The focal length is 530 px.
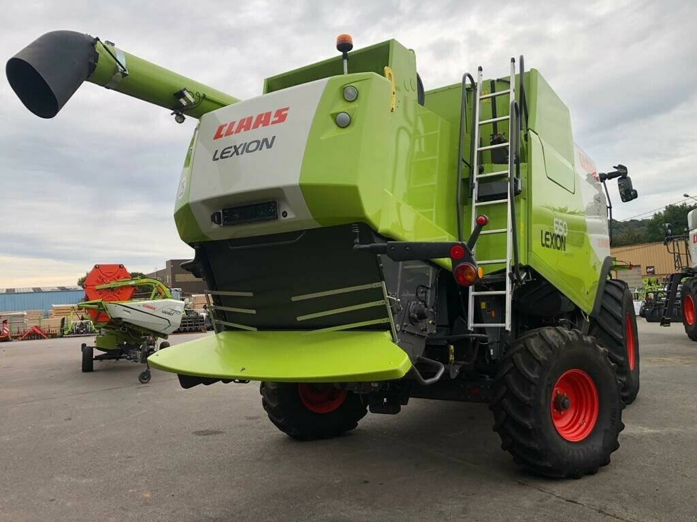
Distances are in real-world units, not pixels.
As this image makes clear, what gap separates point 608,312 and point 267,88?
4393 millimetres

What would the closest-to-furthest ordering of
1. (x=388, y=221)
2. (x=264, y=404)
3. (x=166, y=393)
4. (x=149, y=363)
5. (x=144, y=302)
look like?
(x=388, y=221) → (x=149, y=363) → (x=264, y=404) → (x=166, y=393) → (x=144, y=302)

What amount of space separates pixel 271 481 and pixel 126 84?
3.29 meters

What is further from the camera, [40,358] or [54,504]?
[40,358]

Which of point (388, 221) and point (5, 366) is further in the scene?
point (5, 366)

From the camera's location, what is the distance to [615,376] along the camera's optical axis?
421 centimetres

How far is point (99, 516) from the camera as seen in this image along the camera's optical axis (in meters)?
3.57

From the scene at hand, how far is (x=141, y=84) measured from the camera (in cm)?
419

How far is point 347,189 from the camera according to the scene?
10.2 feet

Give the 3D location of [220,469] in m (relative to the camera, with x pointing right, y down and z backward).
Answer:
(-1.08, 1.76, -4.46)

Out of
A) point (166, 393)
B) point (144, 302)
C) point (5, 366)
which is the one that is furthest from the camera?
point (5, 366)

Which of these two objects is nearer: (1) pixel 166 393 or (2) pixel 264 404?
(2) pixel 264 404

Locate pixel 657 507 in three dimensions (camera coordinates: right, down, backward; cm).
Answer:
(191, 152, -327)

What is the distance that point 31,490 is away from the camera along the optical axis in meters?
4.16

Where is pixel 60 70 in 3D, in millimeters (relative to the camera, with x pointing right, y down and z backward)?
(-1994, -1324, -3676)

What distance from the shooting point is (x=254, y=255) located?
3785 mm

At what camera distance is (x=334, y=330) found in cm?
361

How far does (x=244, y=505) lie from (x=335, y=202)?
7.17 ft

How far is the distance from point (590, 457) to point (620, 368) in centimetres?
248

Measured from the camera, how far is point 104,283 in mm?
12453

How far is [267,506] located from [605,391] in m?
2.66

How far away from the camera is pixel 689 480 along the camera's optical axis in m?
3.71

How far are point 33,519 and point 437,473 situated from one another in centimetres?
286
